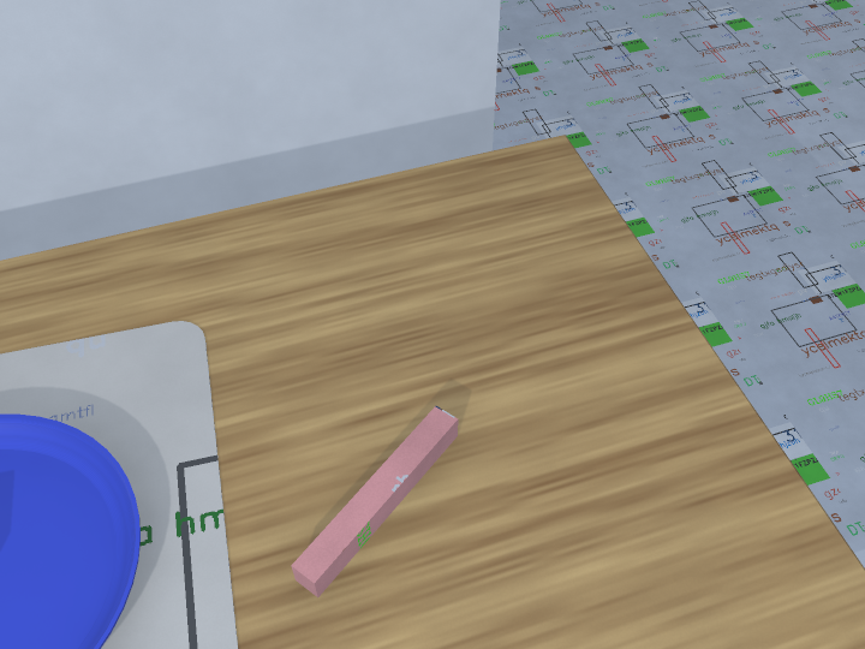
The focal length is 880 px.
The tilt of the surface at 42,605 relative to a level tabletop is 0 deg.
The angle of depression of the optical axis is 50 deg.
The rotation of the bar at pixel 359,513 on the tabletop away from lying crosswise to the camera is 53 deg.
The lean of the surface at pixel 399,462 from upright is 90 deg.
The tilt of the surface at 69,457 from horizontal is 24 deg.
